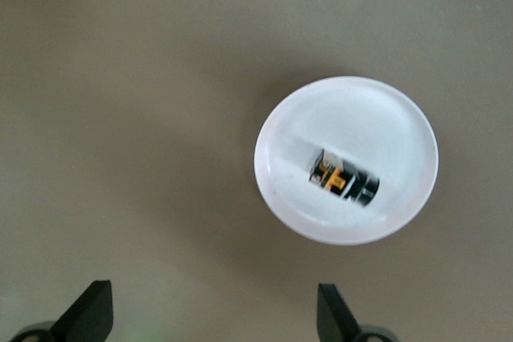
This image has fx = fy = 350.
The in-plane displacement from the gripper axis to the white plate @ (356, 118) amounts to 0.131 metres right and 0.084 metres up.
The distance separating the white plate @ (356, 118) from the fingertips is 0.257 metres.
